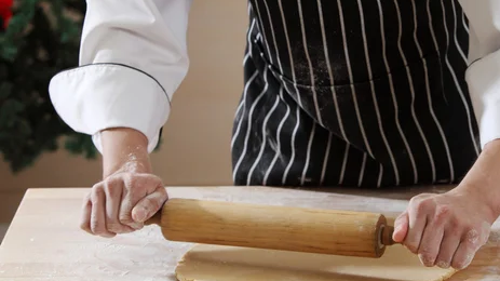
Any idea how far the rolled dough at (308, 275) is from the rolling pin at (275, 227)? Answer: 0.07 metres
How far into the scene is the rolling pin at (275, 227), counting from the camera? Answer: 1.38 metres
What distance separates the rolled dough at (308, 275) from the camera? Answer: 1.39 metres
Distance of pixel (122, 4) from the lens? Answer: 1.57 metres
